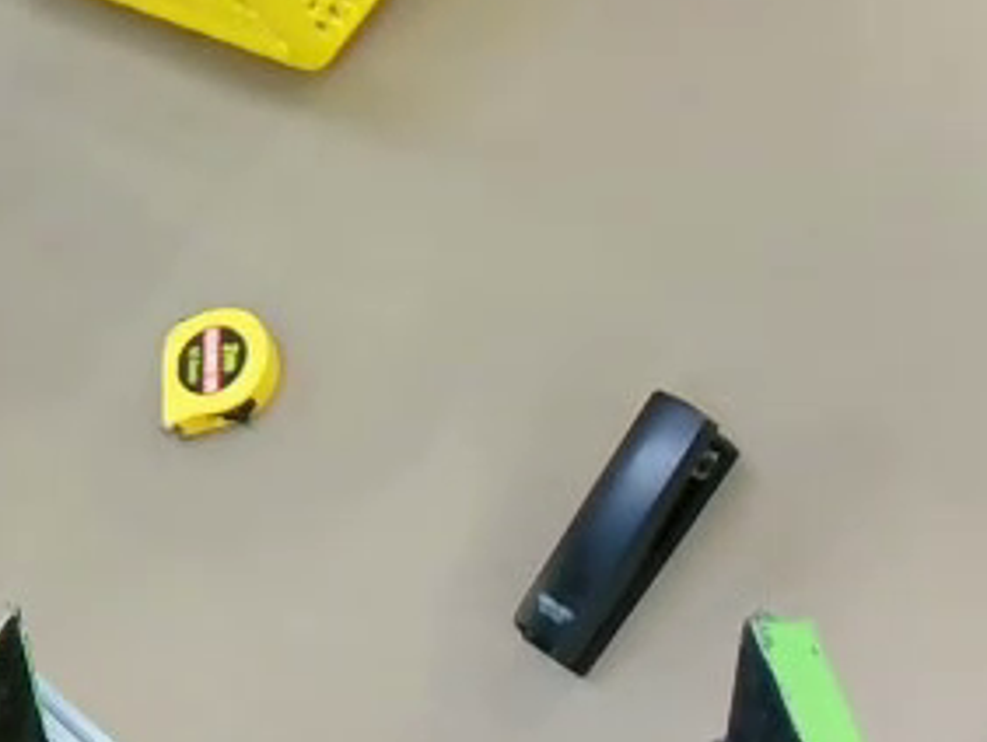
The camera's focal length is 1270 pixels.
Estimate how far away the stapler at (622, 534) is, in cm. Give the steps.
True size ≈ 11.4 cm
Edge pixels: (543, 654), (702, 415)
Size in the image = √((702 − 543)² + (654 − 415)²) = 287 px
Distance = focal length × true size ÷ size in the image = 1270 × 11.4 ÷ 287 = 50.4 cm
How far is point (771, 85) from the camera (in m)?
0.621
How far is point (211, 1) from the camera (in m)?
0.703
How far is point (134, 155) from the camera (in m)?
0.756
